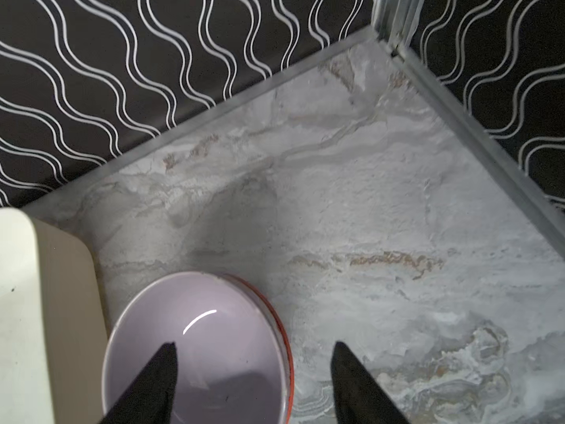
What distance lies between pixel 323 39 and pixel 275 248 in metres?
0.256

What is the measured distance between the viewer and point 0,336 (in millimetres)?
250

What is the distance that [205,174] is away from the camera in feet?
0.941

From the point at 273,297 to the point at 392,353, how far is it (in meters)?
0.100

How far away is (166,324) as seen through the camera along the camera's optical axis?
7.15 inches

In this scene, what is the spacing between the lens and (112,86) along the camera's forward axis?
264mm

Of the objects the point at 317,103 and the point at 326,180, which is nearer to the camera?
the point at 326,180

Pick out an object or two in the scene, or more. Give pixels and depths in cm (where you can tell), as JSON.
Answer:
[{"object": "orange-patterned bowl", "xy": [283, 333]}, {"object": "lavender bowl", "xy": [215, 315], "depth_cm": 19.9}]

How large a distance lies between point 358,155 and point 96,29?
0.268 m

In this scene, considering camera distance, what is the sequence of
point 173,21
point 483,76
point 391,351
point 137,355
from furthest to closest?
1. point 483,76
2. point 173,21
3. point 391,351
4. point 137,355

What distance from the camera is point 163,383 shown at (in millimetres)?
78

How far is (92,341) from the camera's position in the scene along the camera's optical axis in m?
0.213

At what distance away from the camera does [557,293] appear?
0.222 metres

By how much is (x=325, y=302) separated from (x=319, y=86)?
21.8 centimetres

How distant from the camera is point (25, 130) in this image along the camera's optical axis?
257 mm

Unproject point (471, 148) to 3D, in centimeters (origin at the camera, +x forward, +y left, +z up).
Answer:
(26.4, -17.0, 5.5)

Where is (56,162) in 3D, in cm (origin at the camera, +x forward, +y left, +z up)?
(30.4, 28.4, 5.8)

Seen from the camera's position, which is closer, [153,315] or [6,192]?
[153,315]
